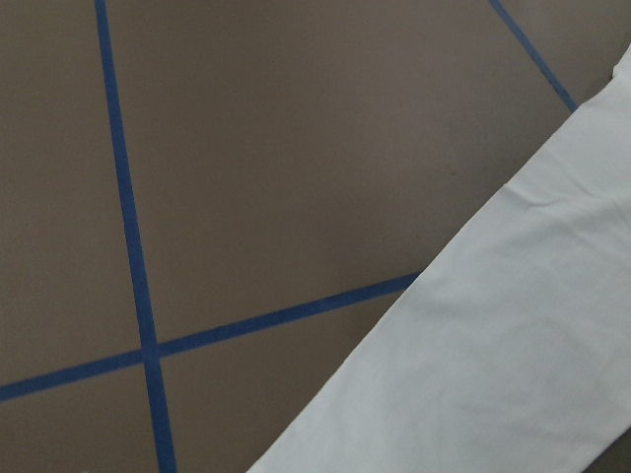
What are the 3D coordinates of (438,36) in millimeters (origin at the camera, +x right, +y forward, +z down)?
(122, 459, -203)

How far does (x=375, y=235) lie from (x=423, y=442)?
0.483 feet

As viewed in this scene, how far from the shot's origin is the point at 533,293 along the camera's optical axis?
334 millimetres

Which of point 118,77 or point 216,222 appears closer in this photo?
point 216,222

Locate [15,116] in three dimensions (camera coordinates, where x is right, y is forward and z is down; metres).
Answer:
(-0.251, 0.381, -0.102)

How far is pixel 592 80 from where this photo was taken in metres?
0.444

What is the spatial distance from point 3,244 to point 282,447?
24.3 cm

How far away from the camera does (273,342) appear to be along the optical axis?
1.009ft

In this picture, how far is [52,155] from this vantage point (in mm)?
366

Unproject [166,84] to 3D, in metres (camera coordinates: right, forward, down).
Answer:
(-0.133, 0.408, -0.138)

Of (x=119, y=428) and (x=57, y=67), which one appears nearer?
(x=119, y=428)

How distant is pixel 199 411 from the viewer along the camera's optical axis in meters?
0.285

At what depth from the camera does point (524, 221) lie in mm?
362

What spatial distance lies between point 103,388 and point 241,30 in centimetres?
34.3

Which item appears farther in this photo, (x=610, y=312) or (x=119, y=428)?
(x=610, y=312)

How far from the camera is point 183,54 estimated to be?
0.426 metres

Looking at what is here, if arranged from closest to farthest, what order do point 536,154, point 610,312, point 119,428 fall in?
point 119,428 < point 610,312 < point 536,154

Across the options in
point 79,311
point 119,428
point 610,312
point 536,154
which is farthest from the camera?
point 536,154

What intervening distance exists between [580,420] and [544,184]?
18.4 cm

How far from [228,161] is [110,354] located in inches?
6.69

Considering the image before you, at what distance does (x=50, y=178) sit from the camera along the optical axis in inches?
14.00

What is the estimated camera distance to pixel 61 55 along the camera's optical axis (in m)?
0.416

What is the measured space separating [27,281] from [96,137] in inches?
5.09
